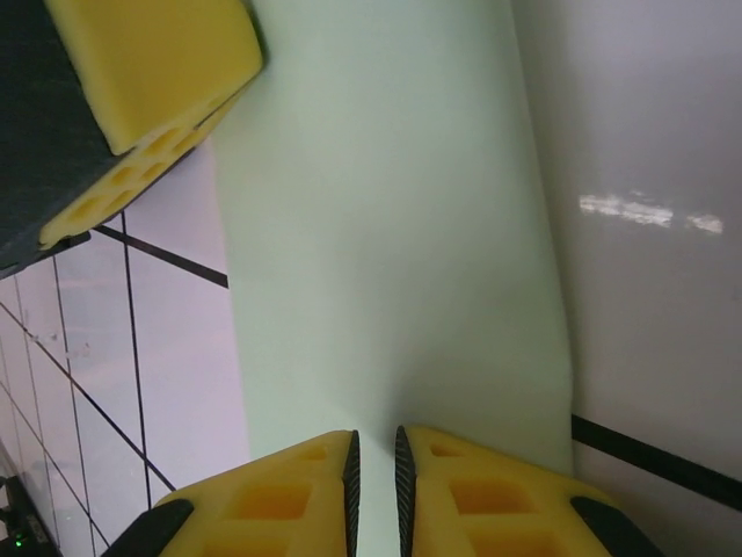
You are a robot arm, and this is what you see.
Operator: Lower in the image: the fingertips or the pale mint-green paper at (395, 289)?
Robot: The fingertips.
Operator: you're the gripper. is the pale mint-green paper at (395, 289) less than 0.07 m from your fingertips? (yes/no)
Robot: Yes.
